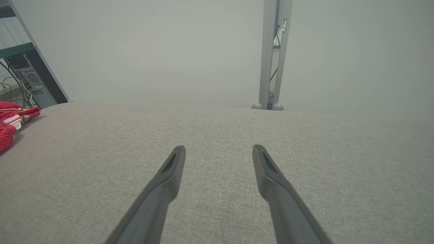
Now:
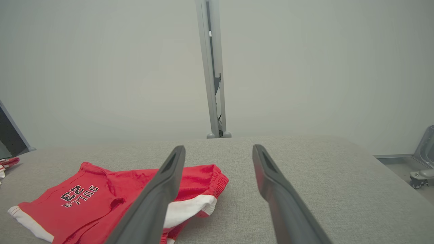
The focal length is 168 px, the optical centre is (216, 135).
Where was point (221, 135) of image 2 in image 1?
[269, 108]
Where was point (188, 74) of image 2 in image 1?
[241, 19]
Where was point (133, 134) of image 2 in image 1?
[167, 95]
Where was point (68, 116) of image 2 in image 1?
[102, 68]
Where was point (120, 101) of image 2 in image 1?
[155, 54]
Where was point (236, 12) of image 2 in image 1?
out of view
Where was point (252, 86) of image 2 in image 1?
[330, 42]
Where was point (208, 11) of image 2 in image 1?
out of view
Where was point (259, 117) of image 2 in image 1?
[327, 88]
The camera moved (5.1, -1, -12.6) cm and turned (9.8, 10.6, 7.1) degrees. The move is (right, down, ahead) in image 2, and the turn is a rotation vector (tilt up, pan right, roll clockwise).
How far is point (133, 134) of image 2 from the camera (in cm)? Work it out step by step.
In image 1: (167, 95)
Lens distortion: small
With the camera's turn undone = (167, 95) rotated by (-9.8, -10.6, -7.1) degrees = (129, 131)
Shift in x = 129 - 133 = -4 px, too small to triangulate
Depth by eye ~ 79.3 cm
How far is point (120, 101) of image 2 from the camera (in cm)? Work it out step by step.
In image 1: (155, 54)
Lens distortion: small
With the camera's turn undone = (155, 54) rotated by (-9.8, -10.6, -7.1) degrees = (114, 91)
Shift in y = 91 - 101 = -10 px
Pixels from centre = 91 - 135 = -44 px
Depth = (focal length * move down - pixels from centre * move ahead) / shift = (168 * (-1) - (-44) * (-12.6)) / (-10) = (-168 - 554.4) / (-10) = -722.4 / (-10) = 72.2 cm
